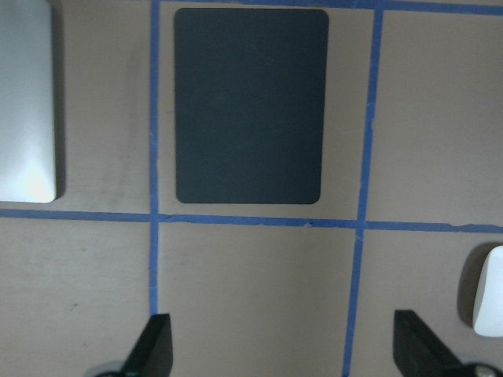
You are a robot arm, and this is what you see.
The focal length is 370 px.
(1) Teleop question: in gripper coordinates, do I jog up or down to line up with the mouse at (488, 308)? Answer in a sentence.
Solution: For pointing at the mouse at (488, 308), the required vertical shift in the gripper's own frame is down.
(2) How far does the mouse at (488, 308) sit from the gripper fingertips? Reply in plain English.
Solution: Straight-line range from the fingertips to the mouse at (488, 308): 388 mm.
